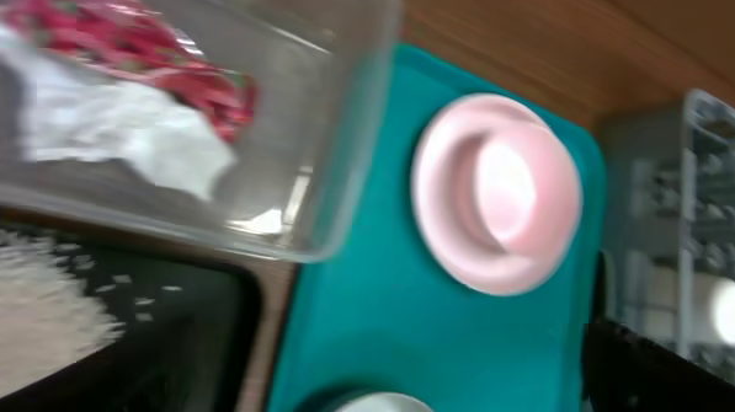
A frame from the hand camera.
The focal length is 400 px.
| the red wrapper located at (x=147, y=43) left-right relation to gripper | left |
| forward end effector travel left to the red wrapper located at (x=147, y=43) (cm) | 18.7 |
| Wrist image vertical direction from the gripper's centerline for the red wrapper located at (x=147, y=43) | up |
